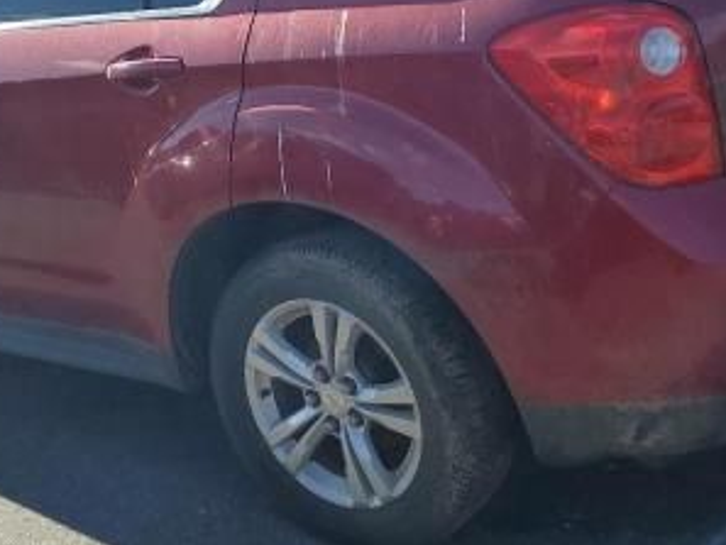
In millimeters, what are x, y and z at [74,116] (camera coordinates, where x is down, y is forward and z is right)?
(-401, 3267, -742)

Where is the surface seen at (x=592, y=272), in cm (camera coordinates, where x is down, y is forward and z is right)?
(0, 260, 45)

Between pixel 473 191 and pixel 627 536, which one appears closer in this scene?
pixel 473 191

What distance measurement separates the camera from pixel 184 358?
3.37 m

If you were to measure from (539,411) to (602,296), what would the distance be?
317 millimetres

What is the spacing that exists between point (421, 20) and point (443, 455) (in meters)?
0.95

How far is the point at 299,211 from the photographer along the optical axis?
300 centimetres

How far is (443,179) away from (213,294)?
89cm

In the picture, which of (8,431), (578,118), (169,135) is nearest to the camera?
(578,118)

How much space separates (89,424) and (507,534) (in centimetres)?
147

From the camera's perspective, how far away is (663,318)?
260 cm

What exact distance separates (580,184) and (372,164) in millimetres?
445

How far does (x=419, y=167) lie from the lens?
2.69 metres

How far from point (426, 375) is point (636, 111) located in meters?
0.73

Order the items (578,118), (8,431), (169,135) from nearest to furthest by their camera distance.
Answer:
(578,118), (169,135), (8,431)

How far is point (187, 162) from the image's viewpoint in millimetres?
3046

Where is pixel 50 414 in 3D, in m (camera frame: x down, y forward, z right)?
(0.45, 4.14, -1.01)

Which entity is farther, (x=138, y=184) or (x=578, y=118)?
(x=138, y=184)

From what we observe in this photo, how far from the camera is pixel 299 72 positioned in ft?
9.29

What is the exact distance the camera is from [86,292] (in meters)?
3.48

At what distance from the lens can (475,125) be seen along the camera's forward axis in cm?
262

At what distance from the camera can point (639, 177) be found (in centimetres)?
256

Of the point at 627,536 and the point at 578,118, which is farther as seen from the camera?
the point at 627,536
